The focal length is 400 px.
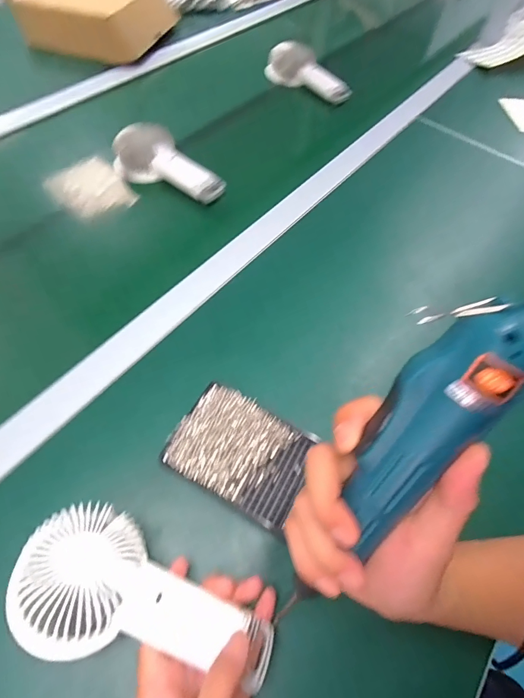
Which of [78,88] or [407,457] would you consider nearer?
[407,457]

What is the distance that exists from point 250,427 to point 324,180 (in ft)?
1.361

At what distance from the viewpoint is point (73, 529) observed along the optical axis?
291 millimetres

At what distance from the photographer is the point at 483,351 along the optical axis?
16.1 cm

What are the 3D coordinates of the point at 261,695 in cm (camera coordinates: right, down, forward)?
(0.0, 24.2, 28.6)

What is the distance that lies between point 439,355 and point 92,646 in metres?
0.278

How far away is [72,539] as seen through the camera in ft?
0.934

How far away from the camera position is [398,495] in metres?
0.195

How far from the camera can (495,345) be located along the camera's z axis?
0.159 meters

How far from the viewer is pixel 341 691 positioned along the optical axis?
297 millimetres

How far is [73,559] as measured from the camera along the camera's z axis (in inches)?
10.79

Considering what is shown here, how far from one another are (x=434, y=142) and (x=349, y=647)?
0.759 meters

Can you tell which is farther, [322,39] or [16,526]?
[322,39]

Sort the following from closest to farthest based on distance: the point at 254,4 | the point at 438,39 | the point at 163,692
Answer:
the point at 163,692 < the point at 254,4 < the point at 438,39

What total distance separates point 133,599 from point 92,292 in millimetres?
350

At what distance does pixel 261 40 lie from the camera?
37.51 inches

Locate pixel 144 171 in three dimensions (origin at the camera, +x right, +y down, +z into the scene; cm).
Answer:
(-17.2, -26.0, 57.1)

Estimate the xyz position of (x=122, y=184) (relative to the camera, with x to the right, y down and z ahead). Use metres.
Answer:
(-0.207, -0.244, 0.582)

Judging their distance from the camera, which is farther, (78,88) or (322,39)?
(322,39)

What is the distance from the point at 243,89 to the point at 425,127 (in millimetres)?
510

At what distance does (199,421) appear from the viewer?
36.2cm

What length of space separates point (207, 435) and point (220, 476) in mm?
37

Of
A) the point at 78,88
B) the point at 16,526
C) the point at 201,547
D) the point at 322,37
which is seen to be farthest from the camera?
the point at 322,37
